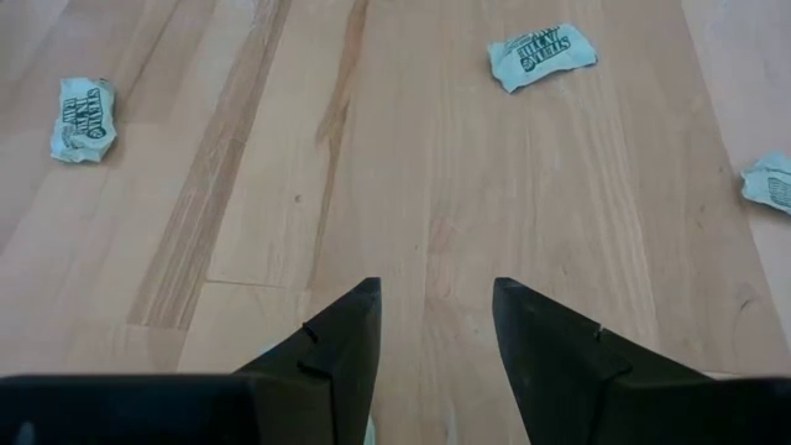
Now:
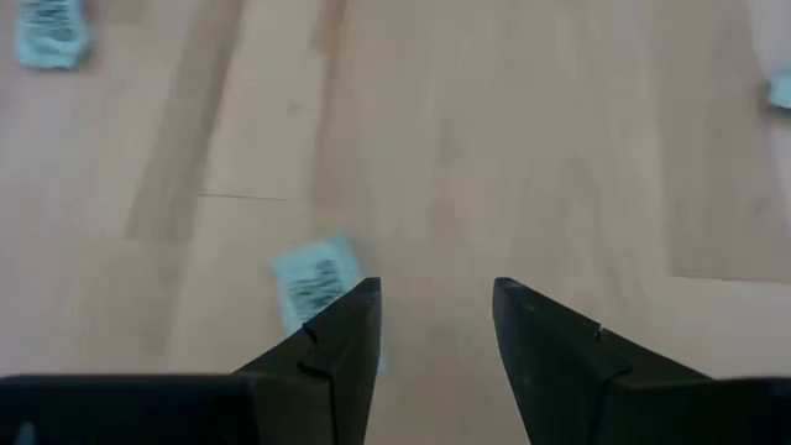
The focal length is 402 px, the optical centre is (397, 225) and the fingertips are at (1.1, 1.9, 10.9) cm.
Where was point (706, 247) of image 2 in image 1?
[696, 338]
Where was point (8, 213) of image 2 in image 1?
[13, 299]
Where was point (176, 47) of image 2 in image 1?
[192, 144]
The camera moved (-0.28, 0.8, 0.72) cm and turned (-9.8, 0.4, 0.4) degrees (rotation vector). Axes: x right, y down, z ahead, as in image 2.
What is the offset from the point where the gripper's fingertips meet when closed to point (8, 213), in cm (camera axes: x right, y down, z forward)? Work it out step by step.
In image 1: (13, 299)
Lens distortion: small, but there's too little parallax to triangulate reliably
Estimated depth: about 15.8 cm
Right of the camera: about -15.5 cm
Down from the camera: about -0.5 cm
Offset = (right, down, depth) - fingertips = (-15.5, -0.5, 15.8) - (1.1, 1.9, 10.9) = (-16.6, -2.4, 4.9) cm
Between the fingers? no
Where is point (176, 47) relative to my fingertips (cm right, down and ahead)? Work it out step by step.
In image 1: (192, 144)
Lens distortion: small, but there's too little parallax to triangulate reliably
Estimated depth: about 18.0 cm
Right of the camera: about -10.1 cm
Down from the camera: about -8.1 cm
Offset = (right, down, depth) - fingertips = (-10.1, -8.1, 18.0) - (1.1, 1.9, 10.9) = (-11.2, -10.0, 7.1) cm
Between the fingers? no
